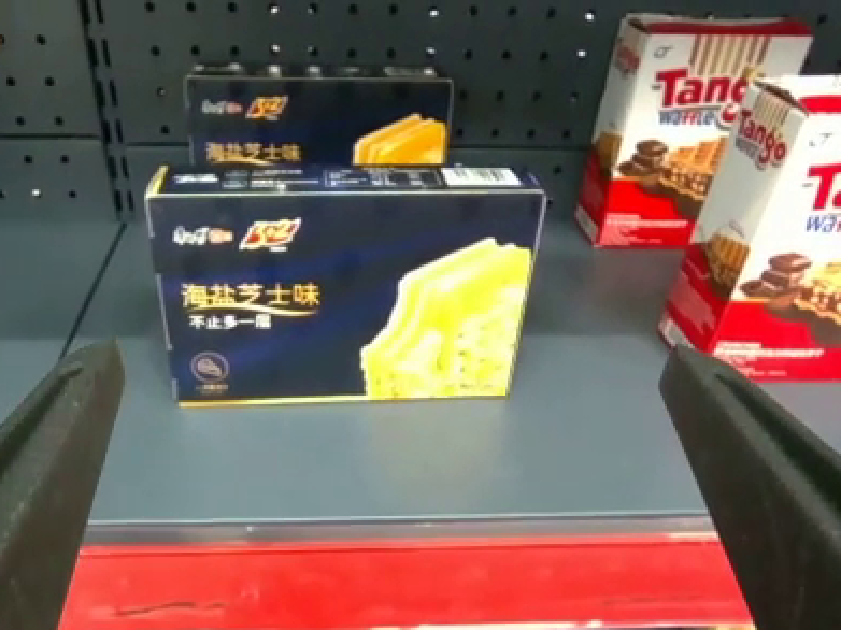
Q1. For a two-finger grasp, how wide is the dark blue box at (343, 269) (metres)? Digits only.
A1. 0.103

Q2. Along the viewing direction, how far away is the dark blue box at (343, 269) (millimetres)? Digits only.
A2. 287

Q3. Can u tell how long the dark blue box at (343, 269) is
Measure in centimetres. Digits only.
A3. 15.4

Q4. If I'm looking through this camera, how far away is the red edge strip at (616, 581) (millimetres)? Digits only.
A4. 279

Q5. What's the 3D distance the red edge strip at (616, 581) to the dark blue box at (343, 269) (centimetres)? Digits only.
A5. 16.6

